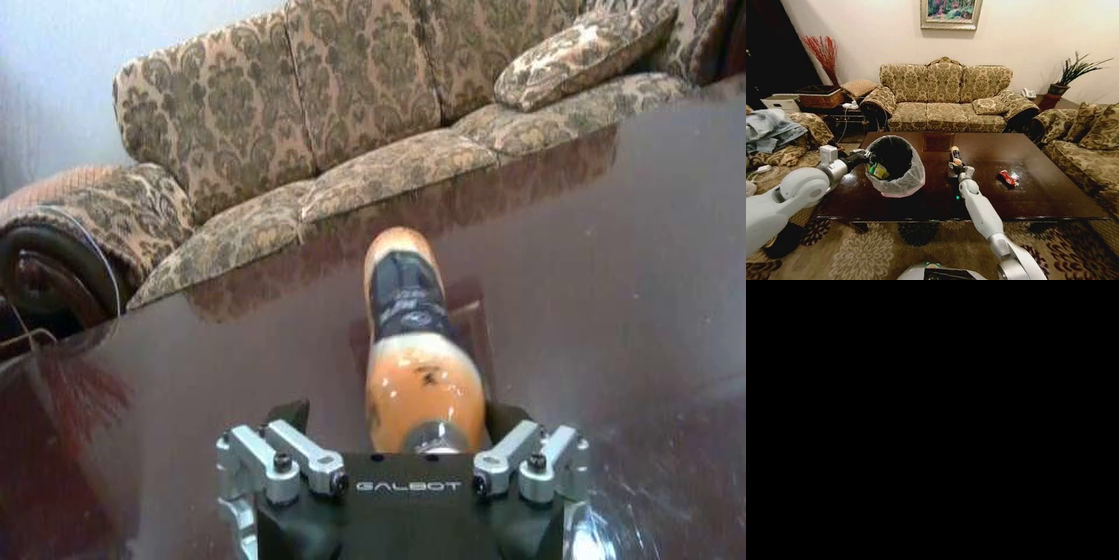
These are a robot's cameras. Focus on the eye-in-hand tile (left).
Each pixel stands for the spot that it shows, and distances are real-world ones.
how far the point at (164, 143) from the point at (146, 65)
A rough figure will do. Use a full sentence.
Going straight from the point at (164, 143) to the point at (146, 65) covers 0.2 m.

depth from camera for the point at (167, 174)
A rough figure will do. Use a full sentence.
From where the picture was taken, the point at (167, 174) is about 1.6 m away.

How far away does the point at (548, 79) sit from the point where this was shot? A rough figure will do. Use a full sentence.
From where the picture was taken, the point at (548, 79) is about 1.1 m away.

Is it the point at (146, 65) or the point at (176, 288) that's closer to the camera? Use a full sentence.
Of the point at (146, 65) and the point at (176, 288), the camera is closer to the point at (176, 288).

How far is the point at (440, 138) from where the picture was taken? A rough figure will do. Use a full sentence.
From where the picture was taken, the point at (440, 138) is about 1.3 m away.

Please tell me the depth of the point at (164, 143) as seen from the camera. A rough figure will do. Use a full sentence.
The estimated depth of the point at (164, 143) from the camera is 1.5 m.

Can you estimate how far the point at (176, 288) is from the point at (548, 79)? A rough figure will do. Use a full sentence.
distance from the point at (548, 79) to the point at (176, 288) is roughly 1.2 m

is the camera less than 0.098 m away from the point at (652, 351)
No

